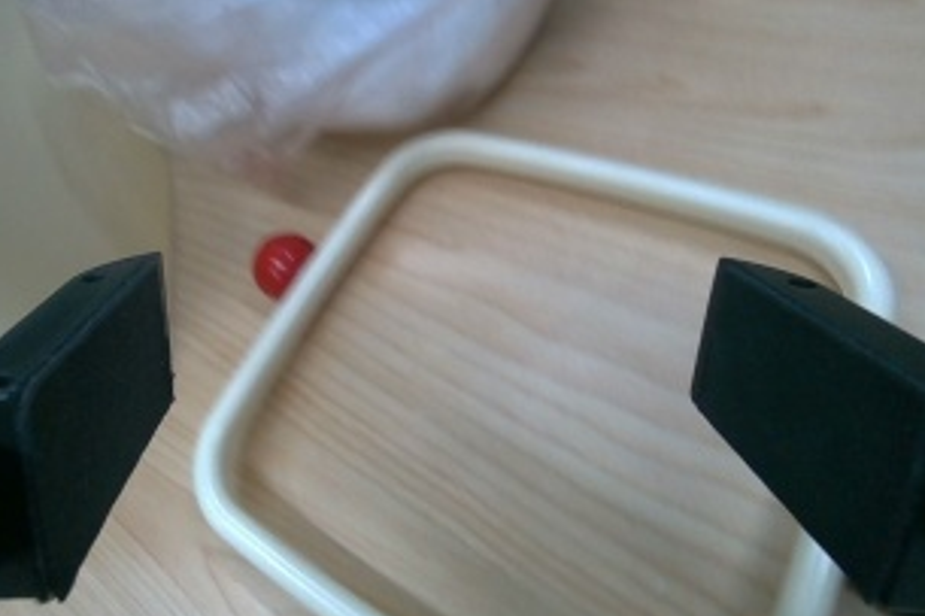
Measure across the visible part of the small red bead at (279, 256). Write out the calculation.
Real size ~ 2.3 cm
Edges: (259, 287), (295, 234)
Size in the image = sqrt((295 - 259)**2 + (287 - 234)**2) = 64 px
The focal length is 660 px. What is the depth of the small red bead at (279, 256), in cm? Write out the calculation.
Depth = focal length * real size / size in the image = 660 * 2.3 / 64 = 23.7 cm
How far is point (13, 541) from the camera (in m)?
0.066
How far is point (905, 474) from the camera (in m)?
0.065
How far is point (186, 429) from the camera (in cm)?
23.1
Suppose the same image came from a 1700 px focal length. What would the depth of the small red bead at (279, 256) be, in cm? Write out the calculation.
Depth = focal length * real size / size in the image = 1700 * 2.3 / 64 = 61.1 cm
